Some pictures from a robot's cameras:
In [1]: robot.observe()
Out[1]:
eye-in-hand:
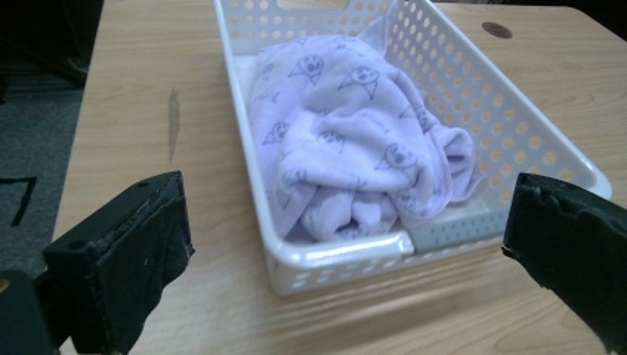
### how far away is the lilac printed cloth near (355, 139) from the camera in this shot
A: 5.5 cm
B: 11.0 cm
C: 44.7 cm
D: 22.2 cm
D

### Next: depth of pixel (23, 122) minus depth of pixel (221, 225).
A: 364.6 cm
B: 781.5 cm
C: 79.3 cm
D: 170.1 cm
C

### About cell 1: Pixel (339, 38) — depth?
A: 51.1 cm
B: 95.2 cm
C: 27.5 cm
C

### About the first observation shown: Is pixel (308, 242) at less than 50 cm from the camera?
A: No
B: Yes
B

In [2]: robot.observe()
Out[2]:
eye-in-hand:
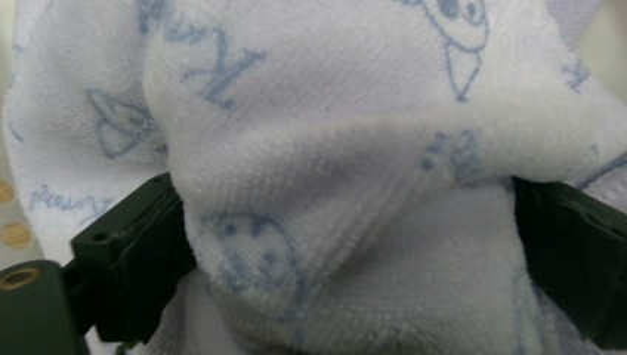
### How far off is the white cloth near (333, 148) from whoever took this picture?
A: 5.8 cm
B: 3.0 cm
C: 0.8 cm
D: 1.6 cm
A

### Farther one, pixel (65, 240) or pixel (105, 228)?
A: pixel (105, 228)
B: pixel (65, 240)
B

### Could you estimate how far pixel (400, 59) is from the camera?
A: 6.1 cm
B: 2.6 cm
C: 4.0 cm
A

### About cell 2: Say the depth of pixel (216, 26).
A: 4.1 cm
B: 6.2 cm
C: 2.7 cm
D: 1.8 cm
B

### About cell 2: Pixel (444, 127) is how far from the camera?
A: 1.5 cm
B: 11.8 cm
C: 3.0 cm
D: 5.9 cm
D

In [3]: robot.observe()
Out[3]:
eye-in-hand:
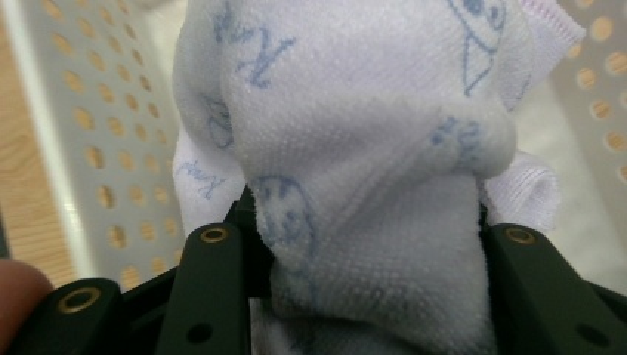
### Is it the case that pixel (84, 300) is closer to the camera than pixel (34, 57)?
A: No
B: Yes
B

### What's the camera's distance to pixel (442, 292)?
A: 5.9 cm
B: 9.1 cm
A

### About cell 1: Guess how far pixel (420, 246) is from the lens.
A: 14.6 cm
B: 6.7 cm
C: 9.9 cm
A

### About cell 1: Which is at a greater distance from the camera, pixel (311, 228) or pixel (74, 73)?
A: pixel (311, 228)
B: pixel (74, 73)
B

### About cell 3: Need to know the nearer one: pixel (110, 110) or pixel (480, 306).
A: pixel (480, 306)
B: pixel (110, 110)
A

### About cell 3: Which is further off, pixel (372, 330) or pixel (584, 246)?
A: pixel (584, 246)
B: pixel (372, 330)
A

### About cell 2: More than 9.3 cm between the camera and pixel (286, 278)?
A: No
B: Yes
A

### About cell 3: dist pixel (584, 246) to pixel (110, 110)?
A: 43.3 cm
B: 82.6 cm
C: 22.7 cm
C

